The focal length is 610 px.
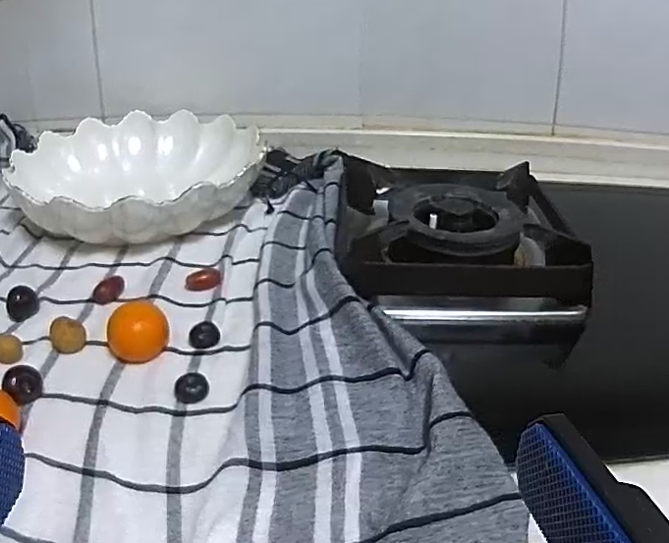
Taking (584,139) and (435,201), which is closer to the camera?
(435,201)

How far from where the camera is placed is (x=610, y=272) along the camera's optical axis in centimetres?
52.4

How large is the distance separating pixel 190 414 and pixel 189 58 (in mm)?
498

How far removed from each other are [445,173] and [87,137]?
16.65 inches

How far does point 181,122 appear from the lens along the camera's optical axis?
2.344 feet

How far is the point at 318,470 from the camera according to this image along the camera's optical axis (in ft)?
1.05

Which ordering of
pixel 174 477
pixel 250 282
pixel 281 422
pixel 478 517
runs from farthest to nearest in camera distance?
pixel 250 282
pixel 281 422
pixel 174 477
pixel 478 517

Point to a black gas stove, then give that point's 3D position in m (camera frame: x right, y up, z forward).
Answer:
(654, 309), at (0.277, -0.036, 0.469)

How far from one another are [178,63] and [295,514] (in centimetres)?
58.9

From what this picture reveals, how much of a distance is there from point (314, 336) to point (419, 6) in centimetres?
45.2

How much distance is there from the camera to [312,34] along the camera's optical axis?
68.7 centimetres

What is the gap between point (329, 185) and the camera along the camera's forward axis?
57.4 cm

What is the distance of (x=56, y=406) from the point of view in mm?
363

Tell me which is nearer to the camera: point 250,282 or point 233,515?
point 233,515

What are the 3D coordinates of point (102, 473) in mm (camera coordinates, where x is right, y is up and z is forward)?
(-130, -118, 316)

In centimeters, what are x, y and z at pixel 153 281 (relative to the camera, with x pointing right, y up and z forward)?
(-15.2, -0.9, 49.6)

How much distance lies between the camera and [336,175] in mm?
591

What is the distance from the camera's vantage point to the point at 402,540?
27.2 centimetres
